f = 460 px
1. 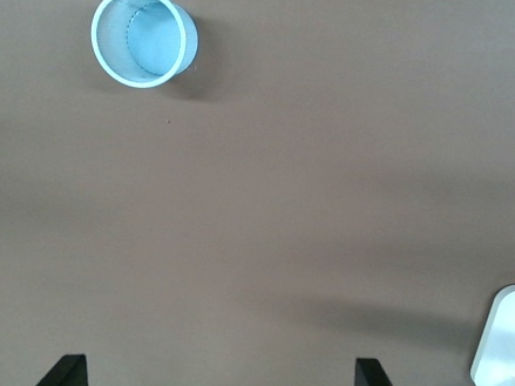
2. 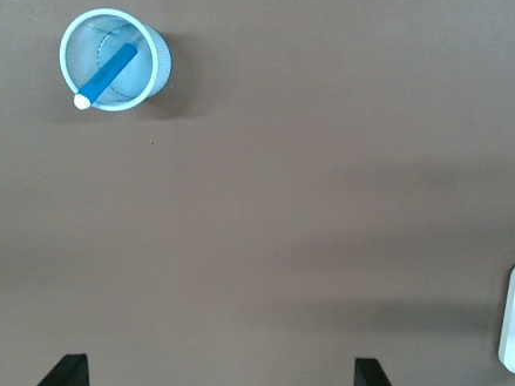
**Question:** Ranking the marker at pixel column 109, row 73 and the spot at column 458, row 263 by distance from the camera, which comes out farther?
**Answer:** The spot at column 458, row 263

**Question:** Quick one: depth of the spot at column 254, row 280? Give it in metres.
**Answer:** About 0.584m

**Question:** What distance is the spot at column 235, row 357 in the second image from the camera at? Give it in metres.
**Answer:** About 0.614m

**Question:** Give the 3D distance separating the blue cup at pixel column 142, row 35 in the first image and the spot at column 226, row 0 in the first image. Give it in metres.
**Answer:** About 0.102m

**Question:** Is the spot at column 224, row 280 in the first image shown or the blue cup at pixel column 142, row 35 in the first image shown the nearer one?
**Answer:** The blue cup at pixel column 142, row 35 in the first image shown

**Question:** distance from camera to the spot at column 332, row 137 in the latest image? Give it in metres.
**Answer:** About 0.538m

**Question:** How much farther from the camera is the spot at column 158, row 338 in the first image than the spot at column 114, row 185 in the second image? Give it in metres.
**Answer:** 0.095m

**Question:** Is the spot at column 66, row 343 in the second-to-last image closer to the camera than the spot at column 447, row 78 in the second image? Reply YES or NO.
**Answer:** NO

